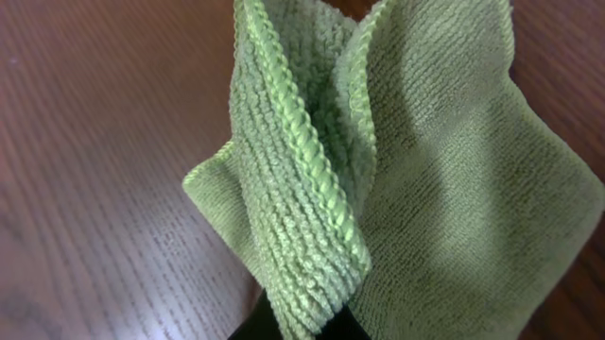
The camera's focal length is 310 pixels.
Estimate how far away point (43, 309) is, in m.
0.16
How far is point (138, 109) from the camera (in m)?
0.18
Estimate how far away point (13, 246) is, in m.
0.17
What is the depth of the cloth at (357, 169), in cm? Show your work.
True size ≈ 19.4 cm
Edge pixels: (193, 169), (589, 169)
Size in the image = 589 - 193 = 396 px
Depth = focal length · true size / size in the image = 310 · 19.4 / 396 = 15.2 cm
